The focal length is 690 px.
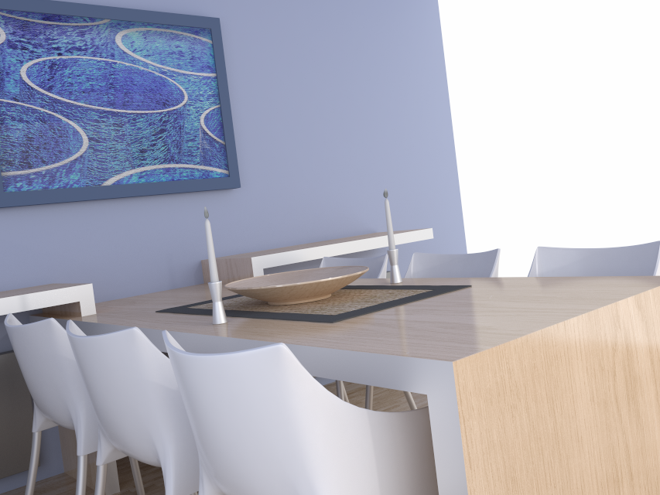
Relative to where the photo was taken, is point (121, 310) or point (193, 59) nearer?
point (121, 310)

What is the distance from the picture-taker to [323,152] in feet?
13.5

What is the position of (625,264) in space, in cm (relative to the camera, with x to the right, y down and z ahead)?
(97, 6, 227)

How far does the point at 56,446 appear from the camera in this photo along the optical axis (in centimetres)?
303

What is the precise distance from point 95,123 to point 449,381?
2448 millimetres

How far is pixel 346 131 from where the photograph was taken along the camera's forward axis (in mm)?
4251

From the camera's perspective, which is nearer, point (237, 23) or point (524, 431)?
point (524, 431)

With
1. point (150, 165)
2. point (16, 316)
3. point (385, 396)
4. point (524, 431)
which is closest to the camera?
point (524, 431)

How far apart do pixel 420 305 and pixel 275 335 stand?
0.43 metres

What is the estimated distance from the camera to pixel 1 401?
2.82 metres

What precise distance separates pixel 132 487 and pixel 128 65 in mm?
1908

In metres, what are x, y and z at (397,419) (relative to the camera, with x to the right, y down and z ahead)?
(0.13, 0.33, 1.34)

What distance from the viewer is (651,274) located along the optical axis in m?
2.17

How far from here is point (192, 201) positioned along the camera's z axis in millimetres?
3525

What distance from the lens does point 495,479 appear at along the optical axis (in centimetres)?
127

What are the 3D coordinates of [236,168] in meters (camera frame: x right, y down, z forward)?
(-0.50, -0.42, 3.62)

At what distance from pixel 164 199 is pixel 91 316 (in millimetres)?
951

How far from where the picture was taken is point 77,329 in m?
1.95

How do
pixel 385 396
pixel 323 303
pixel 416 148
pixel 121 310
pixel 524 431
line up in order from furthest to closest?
pixel 416 148 → pixel 385 396 → pixel 121 310 → pixel 323 303 → pixel 524 431

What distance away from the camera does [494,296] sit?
190 centimetres

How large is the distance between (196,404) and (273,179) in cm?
263

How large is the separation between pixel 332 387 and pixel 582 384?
2.59 meters

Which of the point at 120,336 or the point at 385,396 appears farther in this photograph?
the point at 385,396
